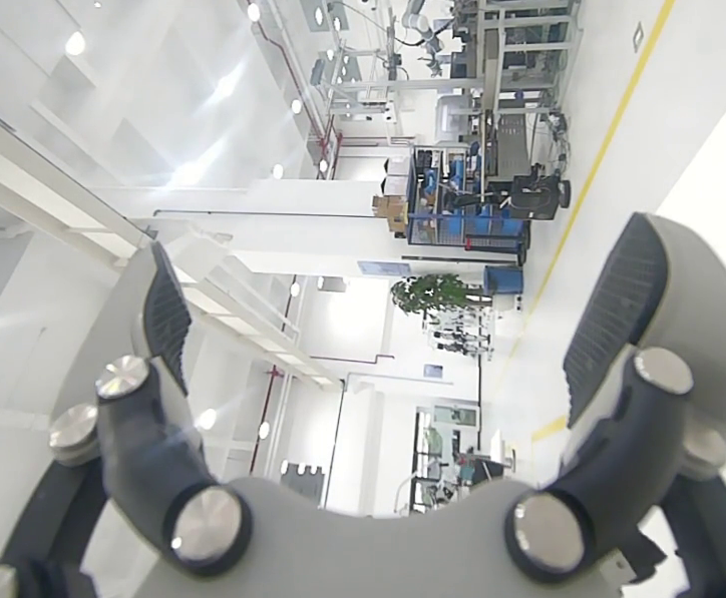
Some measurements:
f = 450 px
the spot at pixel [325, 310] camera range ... 11.77 m
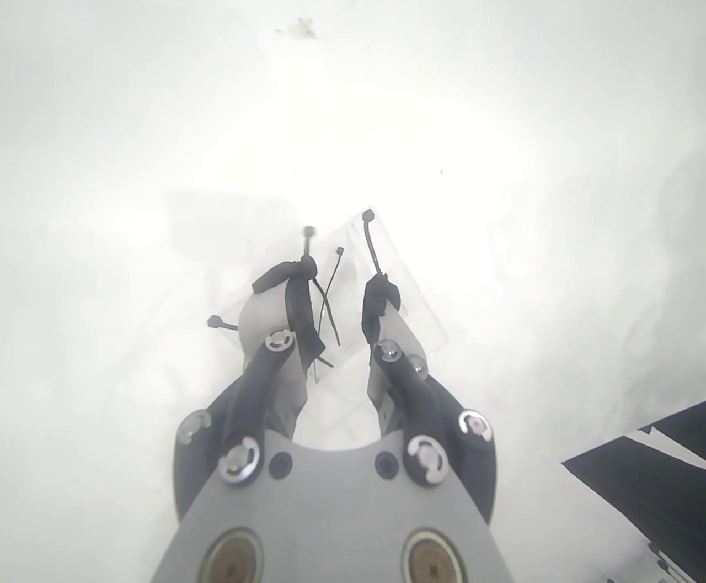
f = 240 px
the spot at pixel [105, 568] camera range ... 0.19 m
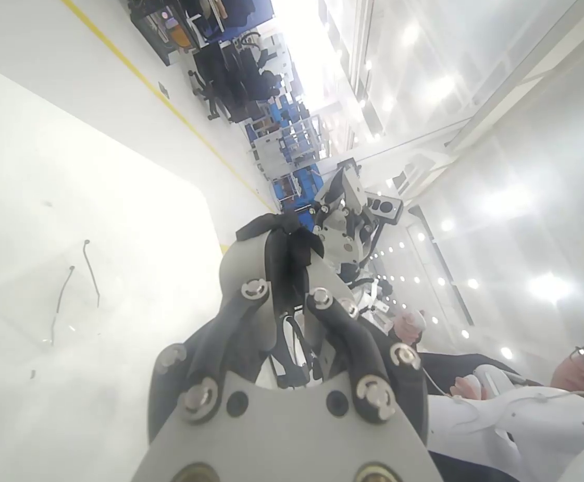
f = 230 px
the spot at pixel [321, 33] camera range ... 7.31 m
